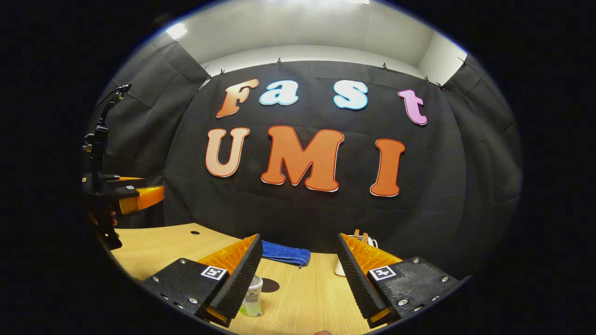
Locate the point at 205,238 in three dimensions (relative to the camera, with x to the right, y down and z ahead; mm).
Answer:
(-460, 378, 560)

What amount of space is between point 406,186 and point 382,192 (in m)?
0.136

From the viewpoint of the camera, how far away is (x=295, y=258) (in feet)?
1.667

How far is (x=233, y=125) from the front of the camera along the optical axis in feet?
2.377

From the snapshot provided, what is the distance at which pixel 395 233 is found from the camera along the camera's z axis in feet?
1.784

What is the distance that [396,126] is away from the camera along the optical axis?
1.940ft

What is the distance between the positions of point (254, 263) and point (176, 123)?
1.177 metres

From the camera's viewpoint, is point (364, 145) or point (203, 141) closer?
point (364, 145)

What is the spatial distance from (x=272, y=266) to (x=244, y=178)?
45.9cm

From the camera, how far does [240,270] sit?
0.074 m

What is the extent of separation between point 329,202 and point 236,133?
59.6 centimetres

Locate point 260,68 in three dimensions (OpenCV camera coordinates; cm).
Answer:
(-26.7, -80.9, 77.9)

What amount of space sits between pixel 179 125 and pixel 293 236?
44.29 inches

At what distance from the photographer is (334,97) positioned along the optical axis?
0.659m

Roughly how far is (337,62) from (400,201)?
990mm

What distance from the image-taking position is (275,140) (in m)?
0.661

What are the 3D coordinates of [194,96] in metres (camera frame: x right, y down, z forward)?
(-0.865, -0.707, 0.855)

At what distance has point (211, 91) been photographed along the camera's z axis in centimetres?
81.1

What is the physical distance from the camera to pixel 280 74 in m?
0.742

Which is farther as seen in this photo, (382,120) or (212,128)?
(212,128)

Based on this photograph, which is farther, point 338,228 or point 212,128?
point 212,128
